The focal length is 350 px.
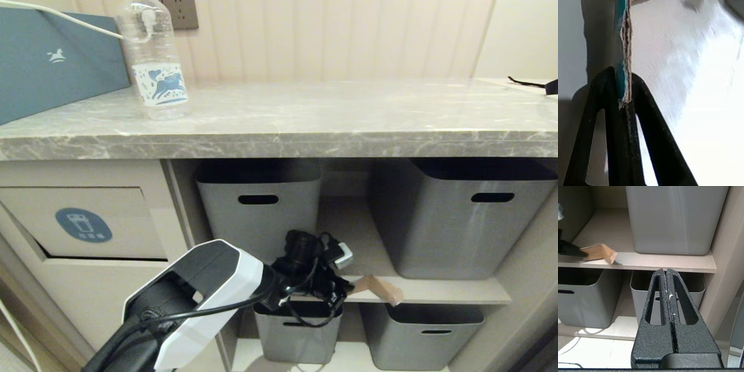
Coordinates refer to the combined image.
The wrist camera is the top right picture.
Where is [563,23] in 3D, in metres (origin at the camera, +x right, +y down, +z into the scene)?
(-0.051, -0.041, 0.199)

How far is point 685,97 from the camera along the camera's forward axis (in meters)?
0.607

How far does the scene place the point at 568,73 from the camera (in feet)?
0.617

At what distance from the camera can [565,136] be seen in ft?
0.586

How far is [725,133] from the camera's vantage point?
599mm

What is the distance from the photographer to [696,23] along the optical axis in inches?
25.61

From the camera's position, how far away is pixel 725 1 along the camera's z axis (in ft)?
2.169

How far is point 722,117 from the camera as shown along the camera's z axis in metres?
0.607

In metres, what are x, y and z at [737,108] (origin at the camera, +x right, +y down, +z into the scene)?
(0.139, 0.025, 0.617)

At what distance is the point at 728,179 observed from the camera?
1.897ft

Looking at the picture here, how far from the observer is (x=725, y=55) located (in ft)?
2.105
